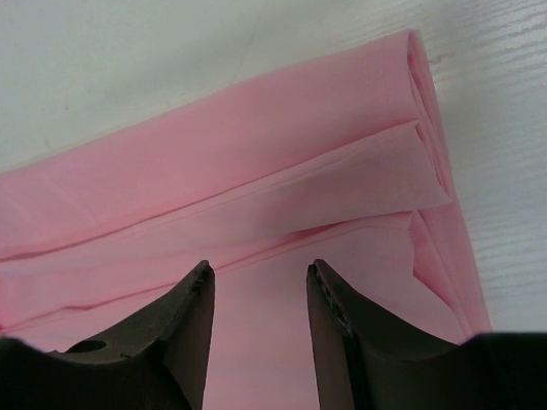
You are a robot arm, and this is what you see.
Q1. What's the camera's distance to the surface at [507, 91]?
A) 3.6 in
B) 6.3 in
A1. B

Q2. Pick the farther one: the surface at [245, 390] or the surface at [190, 34].
A) the surface at [245, 390]
B) the surface at [190, 34]
A2. A

Q3. What's the spatial distance between the surface at [300, 199] and the surface at [474, 290]?
A) 1.9 in
B) 3.6 in
A3. B

Q4. Can you see whether the surface at [474, 290] or the surface at [343, 300] is farther from the camera?
A) the surface at [343, 300]
B) the surface at [474, 290]
A4. B

Q5. How far into the scene is the surface at [160, 39], counting from the camera?
A) 17.4 in
B) 36.8 in
C) 3.9 in
D) 8.2 in
A5. D

Q6. Camera-to-surface at [300, 199] range?
A) 7.9 in
B) 12.6 in
A6. A

Q7. Compute the norm of the vector from the surface at [507, 91] to the surface at [190, 34].
A) 26.2 in
B) 15.8 in
C) 5.7 in
D) 9.5 in
A7. C

